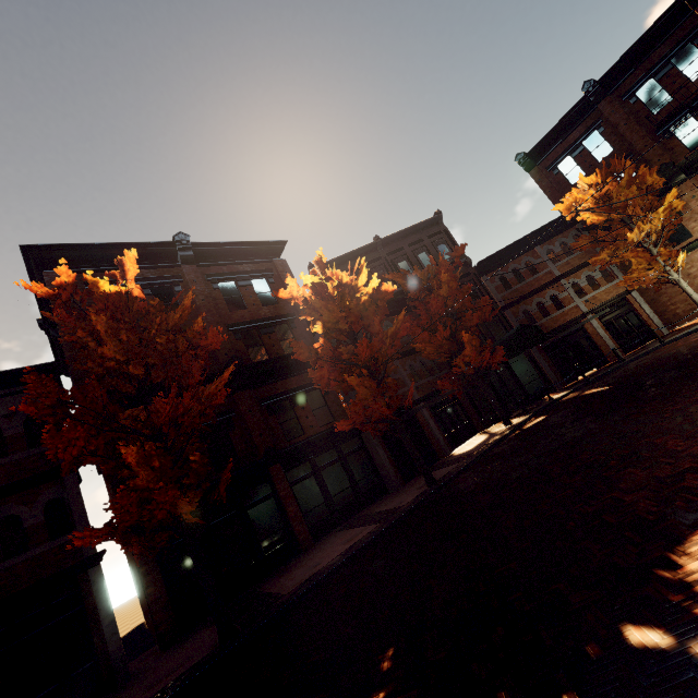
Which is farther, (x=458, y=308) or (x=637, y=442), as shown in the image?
(x=458, y=308)

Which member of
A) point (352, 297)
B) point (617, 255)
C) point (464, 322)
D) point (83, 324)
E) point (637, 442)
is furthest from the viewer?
point (617, 255)

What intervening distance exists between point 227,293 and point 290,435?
791 centimetres

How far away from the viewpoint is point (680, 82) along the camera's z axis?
19141mm

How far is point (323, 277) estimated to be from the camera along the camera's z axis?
13891mm

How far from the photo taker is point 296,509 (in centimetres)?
1402

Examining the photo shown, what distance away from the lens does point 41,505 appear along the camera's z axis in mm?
10234

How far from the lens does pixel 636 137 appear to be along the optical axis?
2073 centimetres

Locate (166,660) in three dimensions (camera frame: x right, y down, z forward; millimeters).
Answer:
(-4932, 8406, 9422)

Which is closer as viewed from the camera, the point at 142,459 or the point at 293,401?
the point at 142,459

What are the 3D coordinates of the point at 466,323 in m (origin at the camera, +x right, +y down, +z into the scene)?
(6.28, -1.37, 18.69)

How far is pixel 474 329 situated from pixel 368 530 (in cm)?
1152

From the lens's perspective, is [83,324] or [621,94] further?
[621,94]

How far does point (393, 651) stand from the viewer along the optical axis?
4969 mm

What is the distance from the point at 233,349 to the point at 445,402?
1252cm

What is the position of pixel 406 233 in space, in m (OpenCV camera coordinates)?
(4.02, -8.09, 24.53)

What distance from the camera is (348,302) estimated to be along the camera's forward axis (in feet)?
45.8

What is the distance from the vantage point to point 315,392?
57.9ft

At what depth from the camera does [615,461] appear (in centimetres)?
733

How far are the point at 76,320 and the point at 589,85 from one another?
29422 mm

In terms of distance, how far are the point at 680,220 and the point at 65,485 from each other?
29536 millimetres

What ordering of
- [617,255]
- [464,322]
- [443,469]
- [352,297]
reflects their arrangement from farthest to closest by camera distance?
[617,255] > [464,322] > [443,469] > [352,297]

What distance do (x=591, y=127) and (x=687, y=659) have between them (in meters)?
28.5
